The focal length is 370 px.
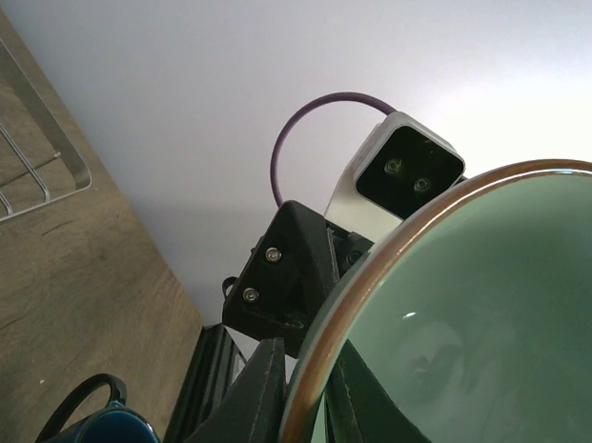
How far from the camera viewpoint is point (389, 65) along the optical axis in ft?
2.119

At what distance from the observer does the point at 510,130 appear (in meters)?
0.677

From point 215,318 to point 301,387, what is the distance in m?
0.694

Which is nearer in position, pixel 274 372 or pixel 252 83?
pixel 274 372

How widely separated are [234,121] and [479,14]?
46.1 centimetres

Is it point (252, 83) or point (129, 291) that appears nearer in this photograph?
point (129, 291)

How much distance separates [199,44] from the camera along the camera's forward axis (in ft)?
2.052

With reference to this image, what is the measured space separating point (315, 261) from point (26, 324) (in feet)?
0.984

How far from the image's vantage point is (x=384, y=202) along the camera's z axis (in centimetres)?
19.2

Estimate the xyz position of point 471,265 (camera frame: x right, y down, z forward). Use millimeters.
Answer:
(53, 13, 112)

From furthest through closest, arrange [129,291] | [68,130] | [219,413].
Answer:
[68,130]
[129,291]
[219,413]

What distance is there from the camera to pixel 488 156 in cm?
68.7

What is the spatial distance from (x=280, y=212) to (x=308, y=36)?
1.814 feet

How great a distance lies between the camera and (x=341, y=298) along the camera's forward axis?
0.070 meters

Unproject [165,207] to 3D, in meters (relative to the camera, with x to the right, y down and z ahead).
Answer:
(-0.233, -0.025, 0.670)

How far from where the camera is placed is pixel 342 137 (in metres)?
0.665

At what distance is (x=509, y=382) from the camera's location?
4.77 inches

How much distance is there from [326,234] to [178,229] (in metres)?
0.564

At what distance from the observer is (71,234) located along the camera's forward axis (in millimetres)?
433

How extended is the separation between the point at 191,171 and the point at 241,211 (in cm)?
11.4

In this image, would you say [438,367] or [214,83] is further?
[214,83]

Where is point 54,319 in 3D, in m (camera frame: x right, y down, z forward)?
(-0.223, 0.091, 0.345)

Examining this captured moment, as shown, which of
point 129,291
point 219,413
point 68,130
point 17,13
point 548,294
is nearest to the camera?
point 219,413
